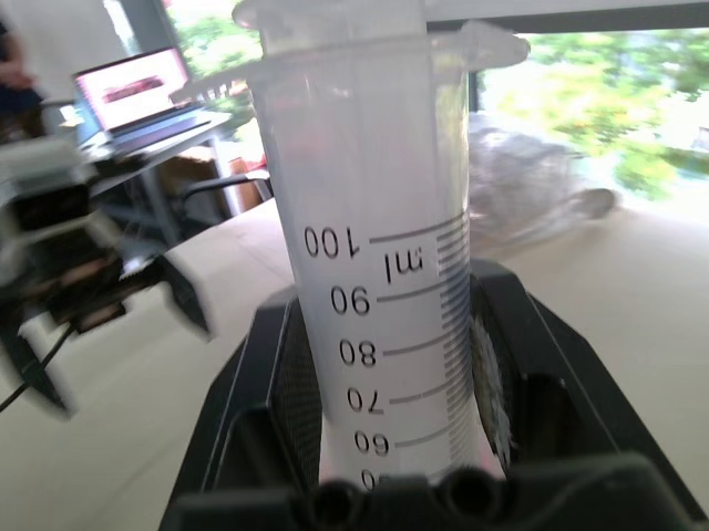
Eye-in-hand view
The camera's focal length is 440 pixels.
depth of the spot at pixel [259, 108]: 7.0 cm
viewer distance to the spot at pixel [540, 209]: 51.7 cm
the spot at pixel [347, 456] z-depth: 9.1 cm
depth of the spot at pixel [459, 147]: 7.2 cm
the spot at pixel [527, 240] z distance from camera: 50.4 cm
